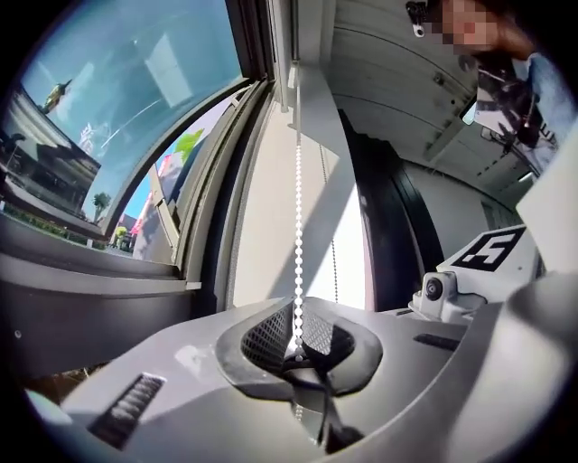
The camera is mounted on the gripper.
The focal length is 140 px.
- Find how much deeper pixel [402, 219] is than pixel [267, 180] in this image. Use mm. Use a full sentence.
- The extra depth of pixel [402, 219] over pixel [267, 180] is 153 millimetres.
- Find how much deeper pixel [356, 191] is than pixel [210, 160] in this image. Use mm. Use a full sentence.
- The extra depth of pixel [356, 191] over pixel [210, 160] is 57 millimetres.
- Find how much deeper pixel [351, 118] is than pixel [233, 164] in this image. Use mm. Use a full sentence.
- The extra depth of pixel [351, 118] over pixel [233, 164] is 1105 millimetres.
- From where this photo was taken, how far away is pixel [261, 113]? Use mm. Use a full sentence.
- The camera sees pixel [261, 113] at a depth of 344 millimetres.
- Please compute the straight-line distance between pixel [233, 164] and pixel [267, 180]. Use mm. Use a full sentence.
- The distance from pixel [233, 164] to pixel [267, 180] is 83 millimetres.
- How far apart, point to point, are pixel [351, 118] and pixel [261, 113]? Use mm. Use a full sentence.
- Measured point to point, pixel [351, 118] and pixel [261, 113] are 1716 millimetres apart.
